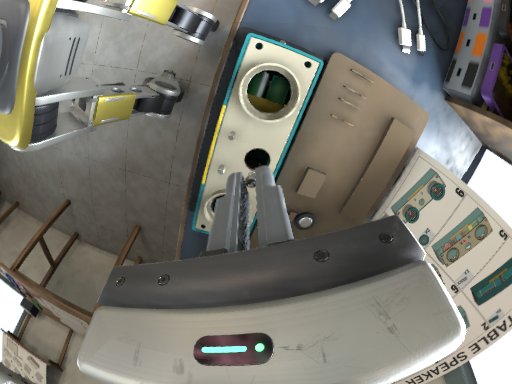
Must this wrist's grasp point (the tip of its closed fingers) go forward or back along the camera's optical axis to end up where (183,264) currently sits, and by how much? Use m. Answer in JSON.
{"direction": "back", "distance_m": 0.085}

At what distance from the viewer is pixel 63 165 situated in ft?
3.738

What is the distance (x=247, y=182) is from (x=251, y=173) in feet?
0.036

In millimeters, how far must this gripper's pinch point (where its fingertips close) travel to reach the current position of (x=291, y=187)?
128

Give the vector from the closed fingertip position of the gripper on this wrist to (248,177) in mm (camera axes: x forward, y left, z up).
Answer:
(-4, 2, 3)

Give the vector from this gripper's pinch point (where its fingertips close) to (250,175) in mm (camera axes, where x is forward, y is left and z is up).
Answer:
(-3, 1, 4)

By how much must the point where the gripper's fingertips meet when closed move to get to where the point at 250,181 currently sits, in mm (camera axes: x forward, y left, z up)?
(0, 1, 0)

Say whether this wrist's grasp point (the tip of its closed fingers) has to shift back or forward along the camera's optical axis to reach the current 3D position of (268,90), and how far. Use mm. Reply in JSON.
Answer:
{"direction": "forward", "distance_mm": 40}

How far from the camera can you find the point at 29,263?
107.3cm

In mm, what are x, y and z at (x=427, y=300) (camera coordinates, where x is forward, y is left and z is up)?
(35, -40, -25)

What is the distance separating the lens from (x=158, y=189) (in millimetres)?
1273

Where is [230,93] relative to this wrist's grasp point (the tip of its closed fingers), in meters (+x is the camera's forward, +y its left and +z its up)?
(0.013, 0.018, 0.074)

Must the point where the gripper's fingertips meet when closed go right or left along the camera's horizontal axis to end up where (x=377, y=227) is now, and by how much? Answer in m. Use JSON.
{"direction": "right", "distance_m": 0.041}

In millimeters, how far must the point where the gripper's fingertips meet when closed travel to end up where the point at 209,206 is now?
88

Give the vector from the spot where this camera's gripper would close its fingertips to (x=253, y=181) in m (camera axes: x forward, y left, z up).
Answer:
(-0.001, -0.001, 0.000)

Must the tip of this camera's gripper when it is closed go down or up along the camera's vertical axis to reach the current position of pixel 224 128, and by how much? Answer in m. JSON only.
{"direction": "up", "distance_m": 0.048}

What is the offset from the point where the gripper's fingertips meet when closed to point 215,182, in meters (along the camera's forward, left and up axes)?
(0.056, 0.037, 0.002)

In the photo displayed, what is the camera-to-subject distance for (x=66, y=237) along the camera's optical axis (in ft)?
4.889
